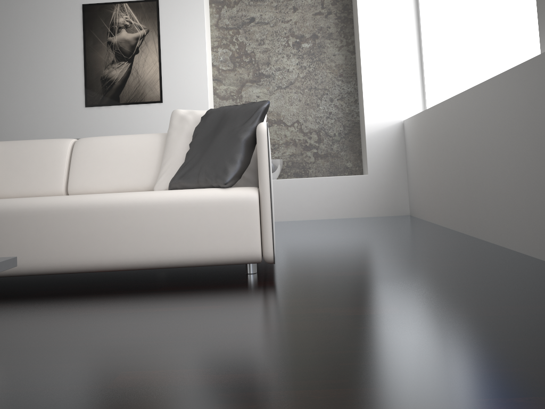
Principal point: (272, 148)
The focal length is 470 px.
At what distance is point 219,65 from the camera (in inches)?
186

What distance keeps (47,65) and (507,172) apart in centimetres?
408

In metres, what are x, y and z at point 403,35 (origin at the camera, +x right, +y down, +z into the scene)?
(1.23, -1.05, 4.38)

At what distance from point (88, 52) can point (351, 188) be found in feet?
9.21

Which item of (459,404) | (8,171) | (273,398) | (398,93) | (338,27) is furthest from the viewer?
(338,27)

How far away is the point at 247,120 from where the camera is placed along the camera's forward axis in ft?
7.09

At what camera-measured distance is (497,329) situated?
3.95 feet

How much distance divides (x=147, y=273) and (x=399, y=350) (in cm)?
139

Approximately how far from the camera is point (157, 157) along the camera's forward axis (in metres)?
2.58

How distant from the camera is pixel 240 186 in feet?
7.86

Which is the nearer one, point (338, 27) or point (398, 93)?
point (398, 93)

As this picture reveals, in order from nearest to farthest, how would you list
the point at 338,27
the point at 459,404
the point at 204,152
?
the point at 459,404, the point at 204,152, the point at 338,27

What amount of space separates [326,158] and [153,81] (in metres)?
1.83

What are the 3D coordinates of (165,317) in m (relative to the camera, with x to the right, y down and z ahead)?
(-0.33, 0.53, 1.46)

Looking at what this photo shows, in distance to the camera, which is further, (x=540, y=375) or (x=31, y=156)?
(x=31, y=156)

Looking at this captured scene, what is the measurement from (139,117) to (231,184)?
2677 mm

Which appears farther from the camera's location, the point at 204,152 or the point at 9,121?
the point at 9,121

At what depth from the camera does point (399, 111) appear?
4.35 metres

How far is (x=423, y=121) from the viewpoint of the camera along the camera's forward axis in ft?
12.1

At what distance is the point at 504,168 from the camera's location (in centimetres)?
233

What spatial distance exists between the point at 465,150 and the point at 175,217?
5.96ft

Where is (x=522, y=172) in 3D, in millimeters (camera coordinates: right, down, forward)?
(1149, 113, 2155)

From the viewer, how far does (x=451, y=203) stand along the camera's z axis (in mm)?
3141
